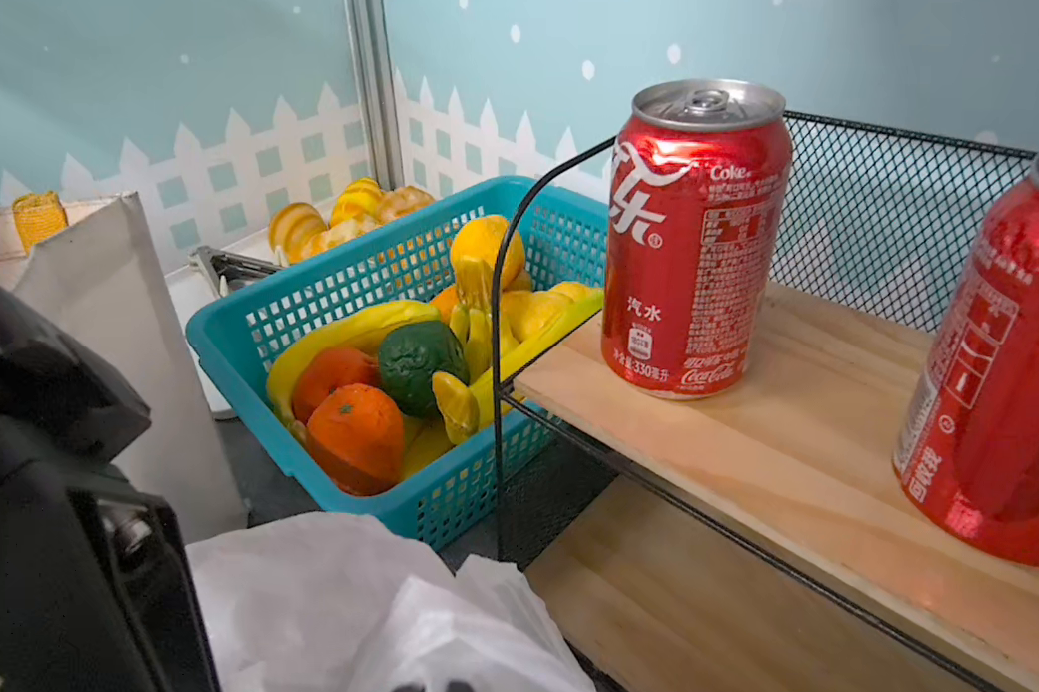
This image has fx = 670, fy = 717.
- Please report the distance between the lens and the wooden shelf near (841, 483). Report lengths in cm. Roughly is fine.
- 25cm
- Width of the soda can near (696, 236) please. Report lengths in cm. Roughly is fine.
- 6cm
